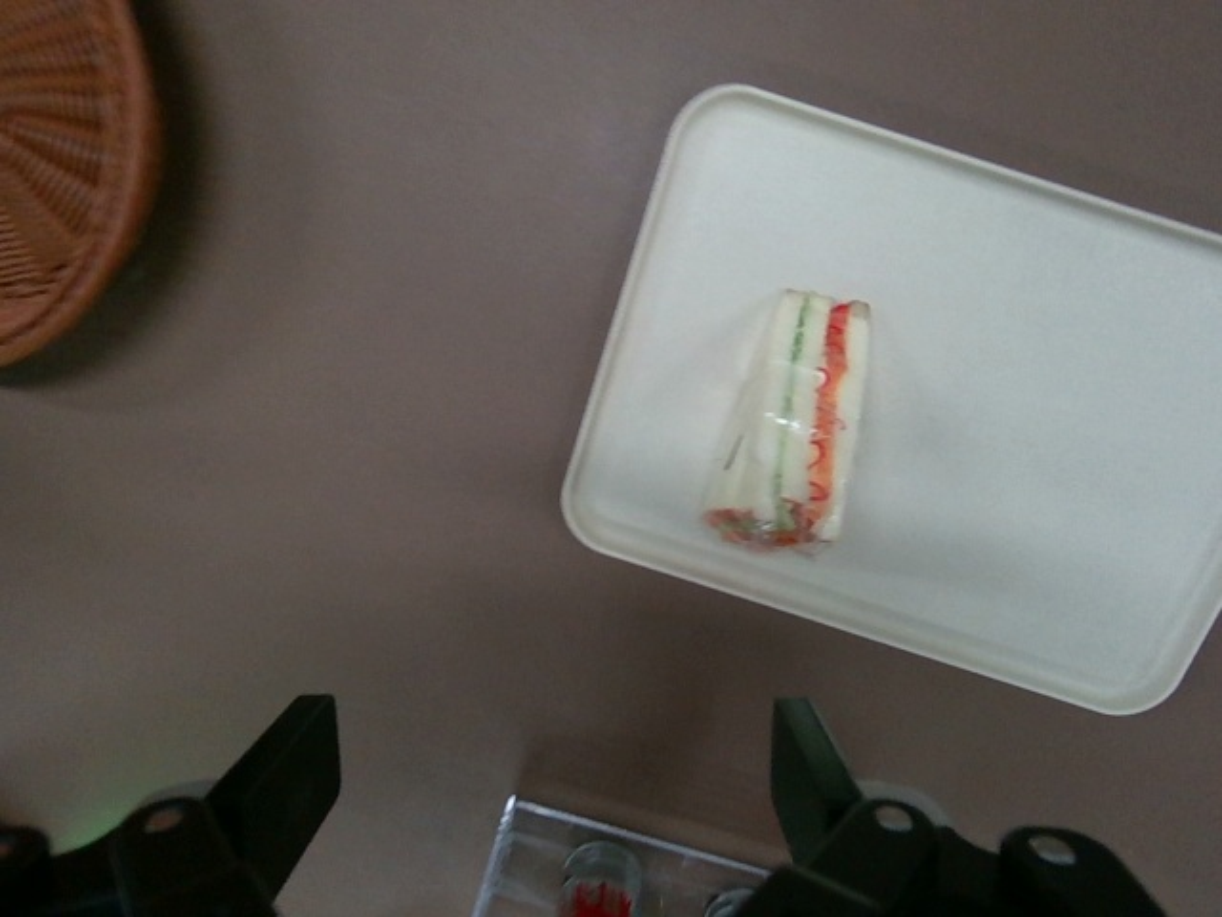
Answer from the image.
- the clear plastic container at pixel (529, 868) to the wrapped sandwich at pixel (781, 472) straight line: 34.0 centimetres.
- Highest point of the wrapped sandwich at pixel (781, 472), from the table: 9.2 centimetres.
